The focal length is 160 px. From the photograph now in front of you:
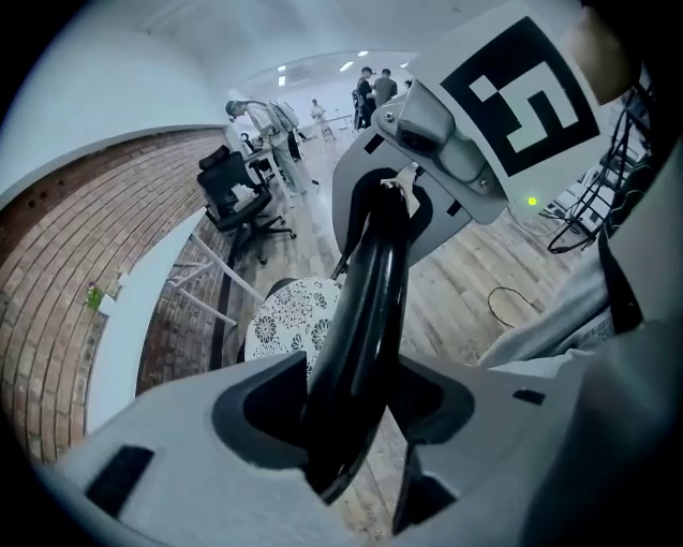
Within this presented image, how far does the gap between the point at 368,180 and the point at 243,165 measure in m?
1.810

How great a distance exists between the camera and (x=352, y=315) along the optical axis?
10.3 cm

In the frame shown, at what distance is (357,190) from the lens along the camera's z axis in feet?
0.384

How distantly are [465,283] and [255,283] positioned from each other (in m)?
1.565

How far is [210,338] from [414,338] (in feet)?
4.270

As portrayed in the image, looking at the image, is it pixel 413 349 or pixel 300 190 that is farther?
pixel 300 190

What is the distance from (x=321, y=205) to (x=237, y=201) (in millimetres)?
911

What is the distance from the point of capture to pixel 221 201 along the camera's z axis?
1274 millimetres

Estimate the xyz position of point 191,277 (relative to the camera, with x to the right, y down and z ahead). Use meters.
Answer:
(-0.753, 0.019, 0.634)

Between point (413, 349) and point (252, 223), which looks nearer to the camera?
point (413, 349)

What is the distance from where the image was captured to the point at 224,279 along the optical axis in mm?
1277

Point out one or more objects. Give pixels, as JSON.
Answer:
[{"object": "bar", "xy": [369, 287]}, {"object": "white desk", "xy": [138, 310]}]

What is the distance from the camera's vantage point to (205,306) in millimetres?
822

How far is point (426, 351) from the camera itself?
28.56 inches

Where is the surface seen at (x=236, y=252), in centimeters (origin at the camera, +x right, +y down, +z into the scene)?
(-112.4, -22.4, 153.9)

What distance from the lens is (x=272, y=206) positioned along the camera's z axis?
2.058 meters

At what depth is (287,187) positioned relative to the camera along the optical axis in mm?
2102

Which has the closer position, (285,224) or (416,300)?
(416,300)
